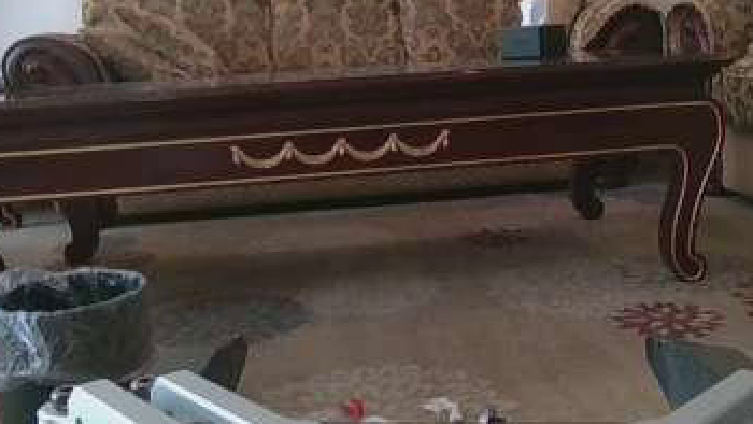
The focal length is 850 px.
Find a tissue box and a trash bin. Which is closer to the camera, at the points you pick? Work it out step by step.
Tissue box: pixel (530, 41), depth ≈ 207.4 cm
Trash bin: pixel (61, 328), depth ≈ 107.3 cm
Comparison: 107.3 < 207.4
Closer to the camera: trash bin
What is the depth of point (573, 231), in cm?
240.4
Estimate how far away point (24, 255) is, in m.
2.525
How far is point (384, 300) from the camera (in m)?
1.897
